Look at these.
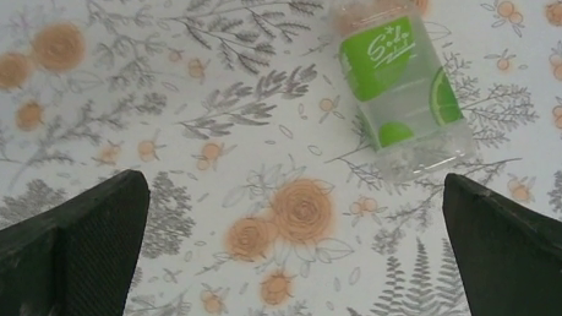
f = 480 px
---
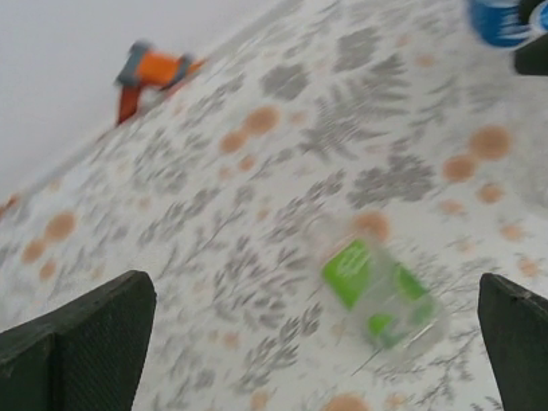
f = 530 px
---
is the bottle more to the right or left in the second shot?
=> Right
